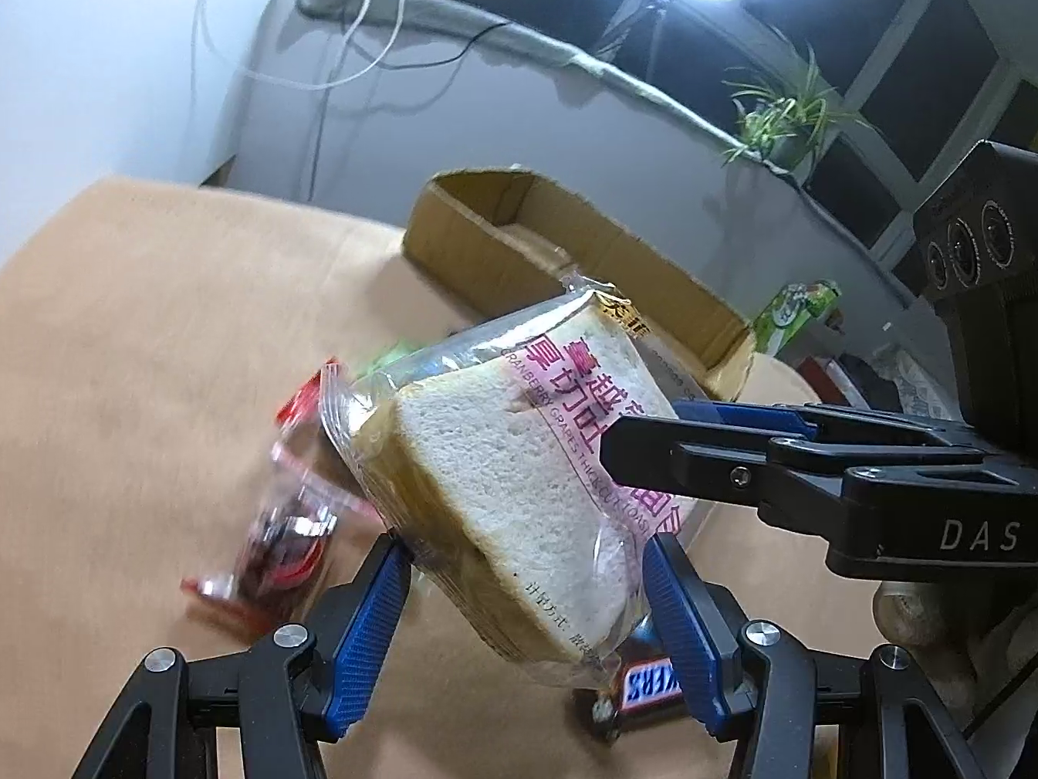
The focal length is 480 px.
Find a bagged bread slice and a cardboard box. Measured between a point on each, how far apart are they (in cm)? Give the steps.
Bagged bread slice: pixel (491, 502), depth ≈ 10.3 cm
Cardboard box: pixel (495, 238), depth ≈ 27.9 cm
Gap in the image plane ≈ 13.0 cm
Depth gap = 27.9 - 10.3 = 17.6 cm
Total distance = √(gap in the image plane² + depth gap²) = √(13.0² + 17.6²) = 21.9 cm
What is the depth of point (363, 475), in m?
0.102
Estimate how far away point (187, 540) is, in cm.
14.8
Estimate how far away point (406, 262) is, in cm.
33.0
